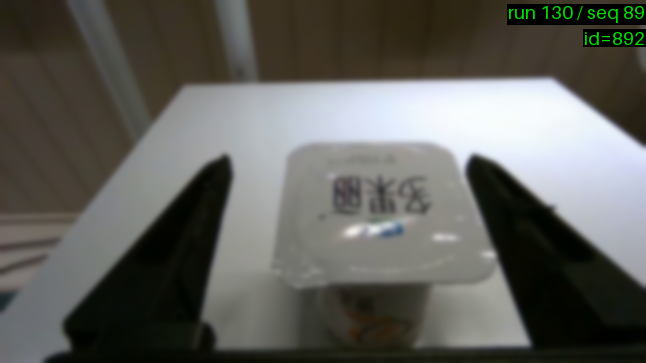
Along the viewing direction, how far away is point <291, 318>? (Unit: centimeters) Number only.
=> 13.5
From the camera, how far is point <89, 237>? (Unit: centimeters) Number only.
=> 17.4
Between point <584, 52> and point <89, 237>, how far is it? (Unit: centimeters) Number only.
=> 75.7
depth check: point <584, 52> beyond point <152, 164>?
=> Yes
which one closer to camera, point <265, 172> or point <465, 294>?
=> point <465, 294>
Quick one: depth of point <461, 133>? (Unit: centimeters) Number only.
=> 24.3
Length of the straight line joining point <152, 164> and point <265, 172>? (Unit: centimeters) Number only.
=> 8.1
